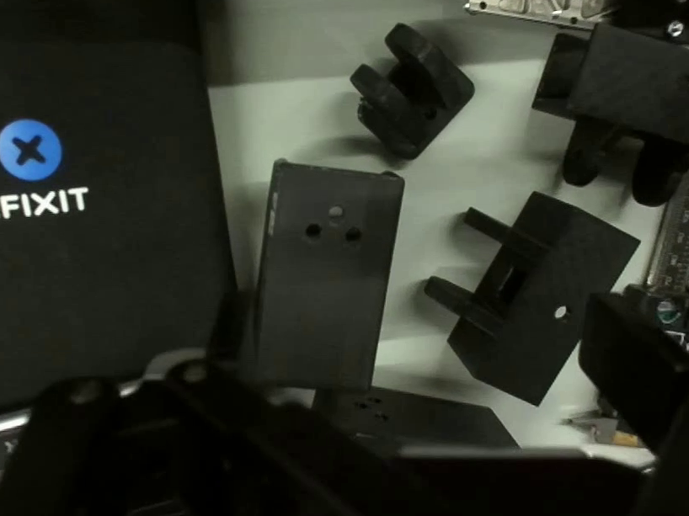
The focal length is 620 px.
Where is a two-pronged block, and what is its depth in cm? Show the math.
Pixel: (545, 300)
Edges: (468, 370), (567, 204)
Apparent size = √((567 - 468)² + (370 - 204)²) = 193 px
Real size ≈ 7.7 cm
Distance from the camera = focal length × real size / apparent size = 620 × 7.7 / 193 = 24.7 cm
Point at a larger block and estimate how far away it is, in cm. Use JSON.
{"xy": [679, 93], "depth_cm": 22.1}
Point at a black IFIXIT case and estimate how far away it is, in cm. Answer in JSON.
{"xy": [24, 283], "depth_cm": 22.9}
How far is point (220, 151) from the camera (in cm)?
25.0
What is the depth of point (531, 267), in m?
0.236
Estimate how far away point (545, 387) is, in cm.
24.6
